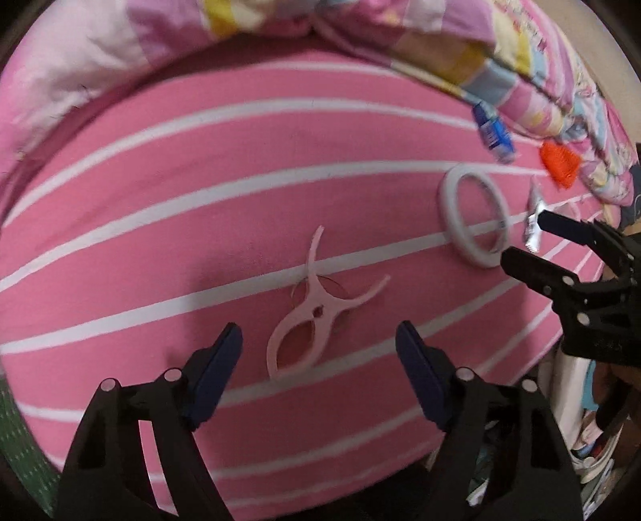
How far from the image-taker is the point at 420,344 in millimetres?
90

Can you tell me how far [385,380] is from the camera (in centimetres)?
15.6

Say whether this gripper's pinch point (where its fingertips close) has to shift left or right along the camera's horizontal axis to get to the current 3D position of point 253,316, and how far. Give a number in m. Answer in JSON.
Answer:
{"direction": "left", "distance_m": 0.039}

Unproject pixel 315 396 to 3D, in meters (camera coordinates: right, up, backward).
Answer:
(-0.003, -0.090, -0.144)

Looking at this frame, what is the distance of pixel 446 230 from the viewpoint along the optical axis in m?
0.186

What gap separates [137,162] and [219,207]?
78 millimetres

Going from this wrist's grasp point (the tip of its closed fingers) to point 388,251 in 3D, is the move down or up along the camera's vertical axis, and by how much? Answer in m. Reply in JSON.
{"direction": "up", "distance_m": 0.040}

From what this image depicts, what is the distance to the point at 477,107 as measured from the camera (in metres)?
0.232

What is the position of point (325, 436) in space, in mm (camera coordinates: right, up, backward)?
(5, -125, -142)

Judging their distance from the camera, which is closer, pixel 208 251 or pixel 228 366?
pixel 228 366

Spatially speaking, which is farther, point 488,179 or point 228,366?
point 488,179

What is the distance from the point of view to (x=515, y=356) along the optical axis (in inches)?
7.66

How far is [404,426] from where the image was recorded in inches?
6.15

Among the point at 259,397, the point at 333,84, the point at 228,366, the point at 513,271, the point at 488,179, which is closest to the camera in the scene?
the point at 228,366

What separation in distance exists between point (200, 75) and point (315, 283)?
0.200 m

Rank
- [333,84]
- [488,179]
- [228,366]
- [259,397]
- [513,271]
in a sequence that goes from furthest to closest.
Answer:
1. [488,179]
2. [333,84]
3. [259,397]
4. [513,271]
5. [228,366]

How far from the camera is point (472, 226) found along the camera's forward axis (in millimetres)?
197

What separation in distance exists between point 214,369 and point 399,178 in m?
0.180

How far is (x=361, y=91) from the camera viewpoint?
0.191 metres

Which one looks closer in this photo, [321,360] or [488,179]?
[321,360]

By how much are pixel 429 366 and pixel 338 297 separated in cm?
8.5

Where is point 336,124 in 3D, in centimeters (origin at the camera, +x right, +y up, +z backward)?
(1.4, 10.8, -17.6)

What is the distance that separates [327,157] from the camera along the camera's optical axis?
16.9 centimetres

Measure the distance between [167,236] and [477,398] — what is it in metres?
0.176

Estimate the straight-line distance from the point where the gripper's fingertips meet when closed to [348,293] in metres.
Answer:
0.036

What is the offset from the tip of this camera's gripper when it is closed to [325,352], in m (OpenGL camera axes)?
(0.004, -0.025, -0.019)

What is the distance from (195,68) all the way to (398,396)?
0.322 meters
